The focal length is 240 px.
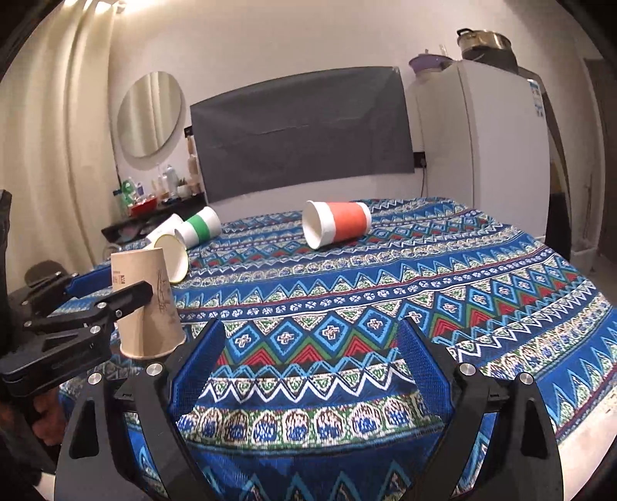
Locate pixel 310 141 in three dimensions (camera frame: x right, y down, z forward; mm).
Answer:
(14, -585, 1110)

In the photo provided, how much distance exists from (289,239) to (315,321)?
0.778 feet

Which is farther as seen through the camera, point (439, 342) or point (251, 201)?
point (251, 201)

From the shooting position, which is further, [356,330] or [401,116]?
[401,116]

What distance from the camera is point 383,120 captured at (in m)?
1.037

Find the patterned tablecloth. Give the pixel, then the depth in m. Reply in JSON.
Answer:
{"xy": [463, 278], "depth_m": 0.220}

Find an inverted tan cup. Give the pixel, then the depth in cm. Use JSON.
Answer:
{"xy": [149, 308], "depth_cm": 15.6}

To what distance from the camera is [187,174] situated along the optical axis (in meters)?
1.218

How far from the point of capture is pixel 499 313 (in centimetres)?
15.5

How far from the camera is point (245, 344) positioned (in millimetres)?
186

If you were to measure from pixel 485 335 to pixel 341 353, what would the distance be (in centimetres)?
11.9

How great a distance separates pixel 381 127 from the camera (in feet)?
3.454

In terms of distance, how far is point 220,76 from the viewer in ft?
3.220

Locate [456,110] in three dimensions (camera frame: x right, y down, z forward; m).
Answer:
(0.573, -0.565, 0.650)

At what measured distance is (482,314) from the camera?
0.161m

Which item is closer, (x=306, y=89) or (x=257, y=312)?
(x=257, y=312)

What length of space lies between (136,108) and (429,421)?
187.5cm

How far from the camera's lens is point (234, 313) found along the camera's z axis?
231mm

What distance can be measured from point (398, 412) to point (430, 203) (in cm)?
49.3
